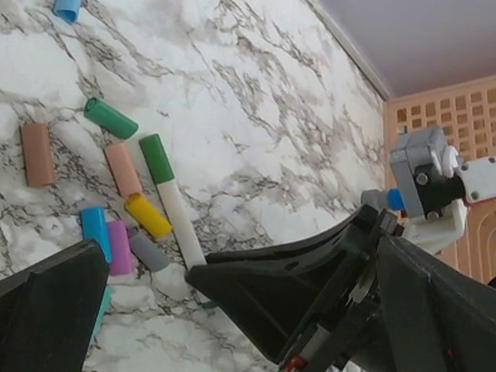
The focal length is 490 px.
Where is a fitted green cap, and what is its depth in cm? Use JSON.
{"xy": [152, 145], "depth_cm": 30.7}
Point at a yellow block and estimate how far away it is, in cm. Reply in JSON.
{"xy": [147, 214], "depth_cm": 29.0}
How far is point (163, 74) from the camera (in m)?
0.333
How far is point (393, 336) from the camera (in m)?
0.132
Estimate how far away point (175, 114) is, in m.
0.339
